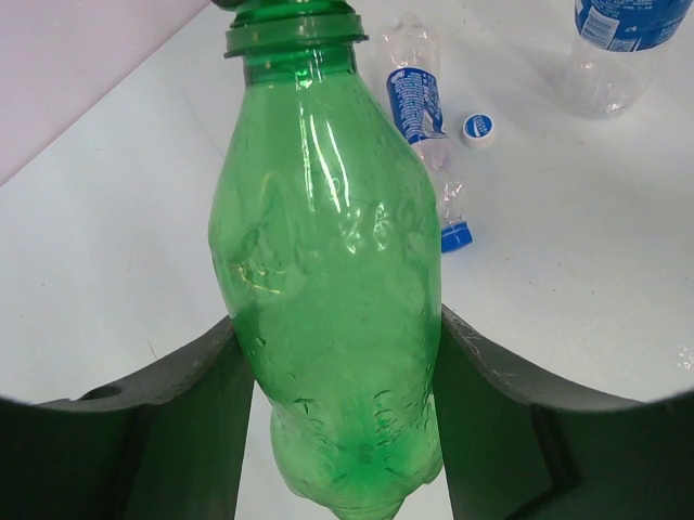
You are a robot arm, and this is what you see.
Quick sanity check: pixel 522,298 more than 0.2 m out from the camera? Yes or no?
Yes
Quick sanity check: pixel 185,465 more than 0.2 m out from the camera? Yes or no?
No
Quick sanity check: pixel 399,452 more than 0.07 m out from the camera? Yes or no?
Yes
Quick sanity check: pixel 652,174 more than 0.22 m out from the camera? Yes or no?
Yes
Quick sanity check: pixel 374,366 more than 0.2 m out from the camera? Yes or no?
No
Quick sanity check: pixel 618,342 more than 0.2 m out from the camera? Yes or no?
Yes
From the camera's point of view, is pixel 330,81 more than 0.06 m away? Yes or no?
Yes
